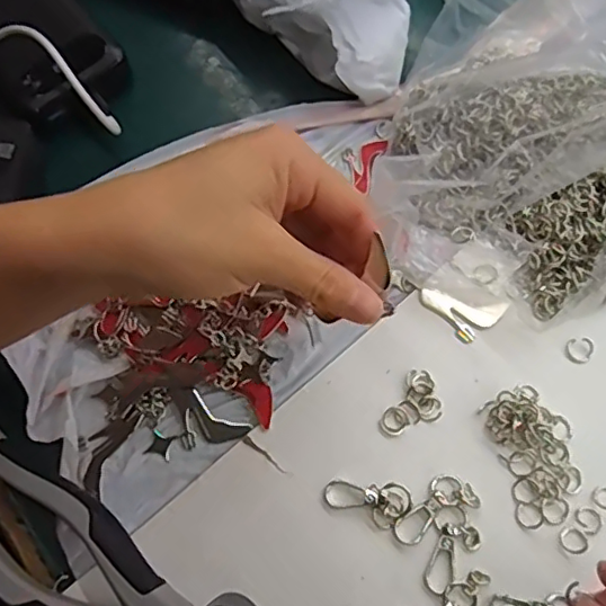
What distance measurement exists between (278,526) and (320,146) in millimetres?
217

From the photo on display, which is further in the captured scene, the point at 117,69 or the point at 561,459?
the point at 117,69

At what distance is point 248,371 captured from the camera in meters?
0.32

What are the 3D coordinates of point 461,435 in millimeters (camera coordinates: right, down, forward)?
(78, 65, 310)

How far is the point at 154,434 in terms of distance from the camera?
0.31 metres

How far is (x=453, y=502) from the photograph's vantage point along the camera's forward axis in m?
0.30

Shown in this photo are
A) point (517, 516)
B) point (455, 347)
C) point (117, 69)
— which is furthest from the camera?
point (117, 69)

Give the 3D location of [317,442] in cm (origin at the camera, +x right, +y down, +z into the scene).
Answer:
(0.7, 6.8, 31.1)

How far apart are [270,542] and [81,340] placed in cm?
14.2

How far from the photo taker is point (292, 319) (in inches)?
13.22

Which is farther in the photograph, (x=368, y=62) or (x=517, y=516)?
(x=368, y=62)

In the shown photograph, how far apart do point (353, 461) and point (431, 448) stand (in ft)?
0.13

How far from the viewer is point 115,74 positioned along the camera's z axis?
1.260ft

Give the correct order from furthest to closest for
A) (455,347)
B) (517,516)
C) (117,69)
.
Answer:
(117,69), (455,347), (517,516)

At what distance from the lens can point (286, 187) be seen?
238 mm

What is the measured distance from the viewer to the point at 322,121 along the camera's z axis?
1.247 feet

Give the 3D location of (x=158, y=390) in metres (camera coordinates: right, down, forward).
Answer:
(-0.073, 0.044, 0.318)

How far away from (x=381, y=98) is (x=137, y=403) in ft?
0.73

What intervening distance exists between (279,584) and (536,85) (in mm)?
295

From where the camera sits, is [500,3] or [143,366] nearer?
[143,366]

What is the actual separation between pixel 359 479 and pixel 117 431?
0.12 m

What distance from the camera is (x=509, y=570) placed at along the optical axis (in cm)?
28.6

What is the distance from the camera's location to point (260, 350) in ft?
1.08
